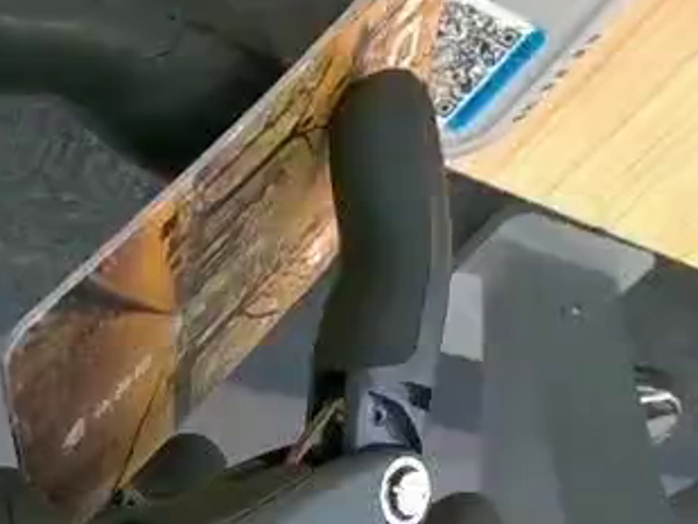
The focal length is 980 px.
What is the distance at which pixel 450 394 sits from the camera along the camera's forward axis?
1.855 metres

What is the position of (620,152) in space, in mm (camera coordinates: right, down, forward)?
(59, -24, 217)

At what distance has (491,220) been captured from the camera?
1442 millimetres

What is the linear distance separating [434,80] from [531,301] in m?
1.321

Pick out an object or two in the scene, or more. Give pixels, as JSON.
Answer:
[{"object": "brown-and-orange card", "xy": [231, 215]}]

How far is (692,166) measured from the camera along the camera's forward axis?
0.737 ft

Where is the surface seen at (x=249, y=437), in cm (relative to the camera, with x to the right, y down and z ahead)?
(-19.4, 33.7, 187.2)

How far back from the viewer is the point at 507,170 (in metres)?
0.216

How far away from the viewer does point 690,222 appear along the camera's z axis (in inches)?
9.42

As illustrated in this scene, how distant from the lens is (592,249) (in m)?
1.500

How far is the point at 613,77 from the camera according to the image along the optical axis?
20.0 cm

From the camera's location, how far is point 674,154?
22.1 centimetres
